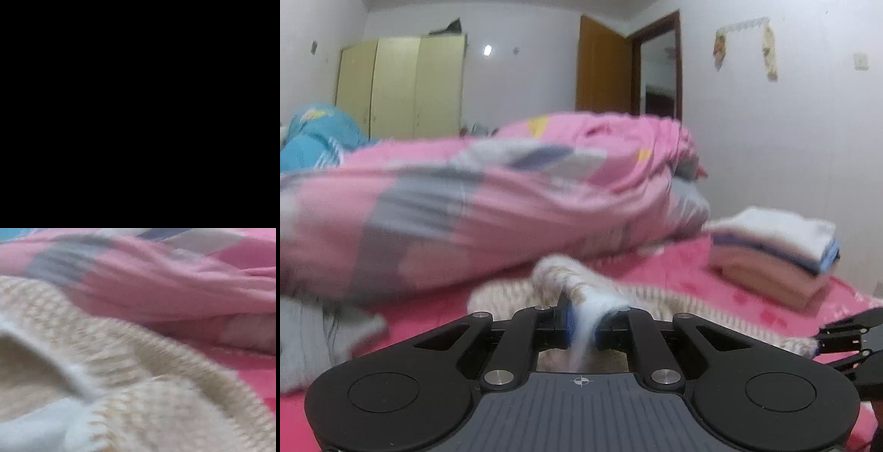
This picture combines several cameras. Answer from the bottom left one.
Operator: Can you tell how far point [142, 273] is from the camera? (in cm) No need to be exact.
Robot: 45
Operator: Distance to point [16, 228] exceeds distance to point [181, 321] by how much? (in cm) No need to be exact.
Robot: 22
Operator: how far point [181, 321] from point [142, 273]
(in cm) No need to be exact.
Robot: 12
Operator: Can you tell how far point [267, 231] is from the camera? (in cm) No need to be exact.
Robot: 47
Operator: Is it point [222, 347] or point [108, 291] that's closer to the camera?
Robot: point [108, 291]
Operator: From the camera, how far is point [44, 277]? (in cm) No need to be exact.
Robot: 50
